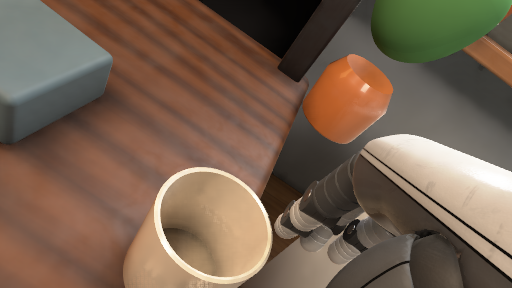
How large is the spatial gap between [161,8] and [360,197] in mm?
532

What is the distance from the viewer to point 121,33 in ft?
1.579

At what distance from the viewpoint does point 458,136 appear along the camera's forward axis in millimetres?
1239

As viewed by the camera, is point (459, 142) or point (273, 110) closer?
point (273, 110)

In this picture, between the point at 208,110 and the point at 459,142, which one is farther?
the point at 459,142

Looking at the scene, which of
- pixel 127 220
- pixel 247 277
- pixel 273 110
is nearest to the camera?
pixel 247 277

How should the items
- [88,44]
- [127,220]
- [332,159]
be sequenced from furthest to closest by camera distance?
[332,159] > [88,44] > [127,220]

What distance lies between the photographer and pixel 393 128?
1297 millimetres

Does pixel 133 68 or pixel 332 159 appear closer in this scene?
pixel 133 68

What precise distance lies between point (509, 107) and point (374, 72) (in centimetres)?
86.0

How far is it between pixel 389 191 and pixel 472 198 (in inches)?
1.38

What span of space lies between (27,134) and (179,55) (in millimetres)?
256

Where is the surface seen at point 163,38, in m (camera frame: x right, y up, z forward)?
(-0.139, 0.158, 0.523)

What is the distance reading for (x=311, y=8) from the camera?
2.771 ft

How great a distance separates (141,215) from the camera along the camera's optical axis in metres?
0.324

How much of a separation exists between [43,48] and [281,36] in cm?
67.4

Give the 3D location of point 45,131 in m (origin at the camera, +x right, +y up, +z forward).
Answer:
(-0.200, 0.012, 0.330)

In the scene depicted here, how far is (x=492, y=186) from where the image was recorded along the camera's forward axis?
0.091m

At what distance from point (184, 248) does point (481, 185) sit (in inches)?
10.65

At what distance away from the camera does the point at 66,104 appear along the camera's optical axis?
0.333 metres

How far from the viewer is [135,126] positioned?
388mm

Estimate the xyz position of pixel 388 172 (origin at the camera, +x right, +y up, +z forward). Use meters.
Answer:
(0.050, -0.011, 0.132)

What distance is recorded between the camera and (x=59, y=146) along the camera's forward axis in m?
0.328
